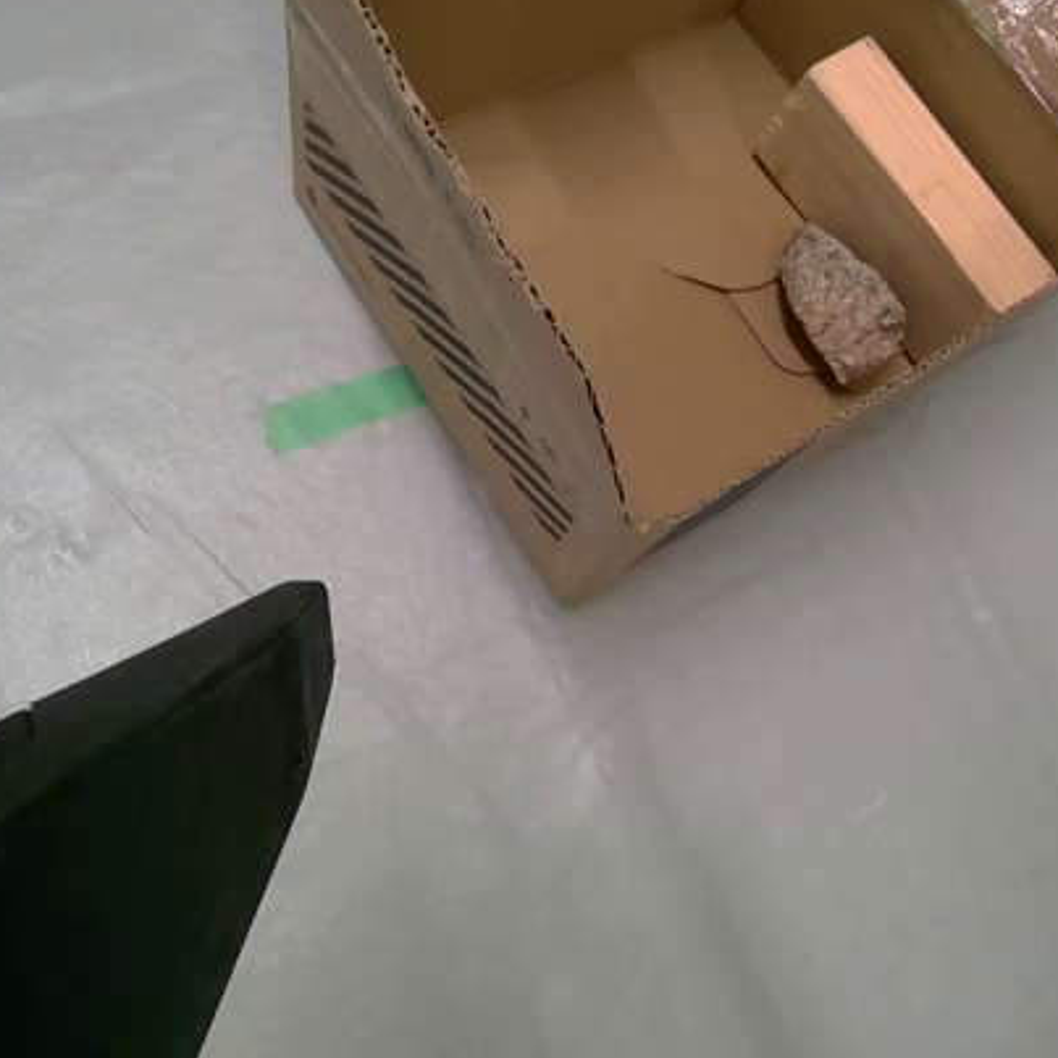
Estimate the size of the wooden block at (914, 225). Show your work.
True span ≈ 12.2 cm
Endpoints: (802, 82), (988, 320)
Span in pixels = √((988 - 802)² + (320 - 82)²) = 302 px
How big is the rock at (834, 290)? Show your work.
True span ≈ 6.8 cm
Endpoints: (796, 232), (883, 363)
Span in pixels = √((883 - 796)² + (363 - 232)²) = 157 px
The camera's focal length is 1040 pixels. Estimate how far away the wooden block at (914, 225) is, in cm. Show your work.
Depth = focal length × true span / span in pixels = 1040 × 12.2 / 302 = 42.0 cm
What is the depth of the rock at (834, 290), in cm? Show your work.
Depth = focal length × true span / span in pixels = 1040 × 6.8 / 157 = 45.0 cm
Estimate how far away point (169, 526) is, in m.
0.363
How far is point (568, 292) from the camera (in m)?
0.428
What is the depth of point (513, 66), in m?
0.432
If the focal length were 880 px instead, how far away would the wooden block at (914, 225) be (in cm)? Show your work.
Depth = focal length × true span / span in pixels = 880 × 12.2 / 302 = 35.5 cm
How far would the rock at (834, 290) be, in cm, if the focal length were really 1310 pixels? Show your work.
Depth = focal length × true span / span in pixels = 1310 × 6.8 / 157 = 56.7 cm
